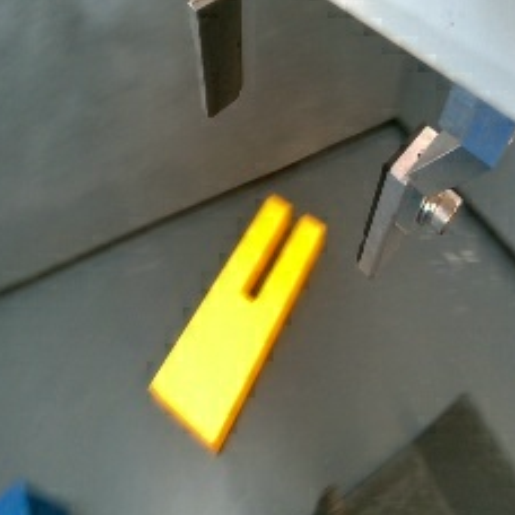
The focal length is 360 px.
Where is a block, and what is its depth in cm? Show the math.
Position in the image: (208, 376)
Opposite edges: (204, 303), (275, 339)
Apparent size = √((275 − 204)² + (339 − 303)²) = 80 px
Real size ≈ 5.4 cm
Depth = focal length × real size / apparent size = 360 × 5.4 / 80 = 24.3 cm
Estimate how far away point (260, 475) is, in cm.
22.0
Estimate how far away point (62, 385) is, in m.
0.248
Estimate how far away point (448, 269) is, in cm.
29.1
